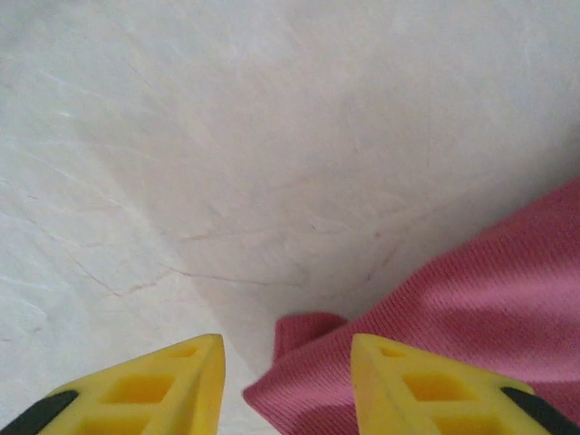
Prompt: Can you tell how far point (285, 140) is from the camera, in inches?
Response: 5.3

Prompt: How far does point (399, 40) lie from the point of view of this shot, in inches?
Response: 4.7

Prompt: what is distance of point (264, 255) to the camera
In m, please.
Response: 0.150

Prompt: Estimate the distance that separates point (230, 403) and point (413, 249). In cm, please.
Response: 11.7

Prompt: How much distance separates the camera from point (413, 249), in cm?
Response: 13.6

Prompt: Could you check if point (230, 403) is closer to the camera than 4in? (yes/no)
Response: no

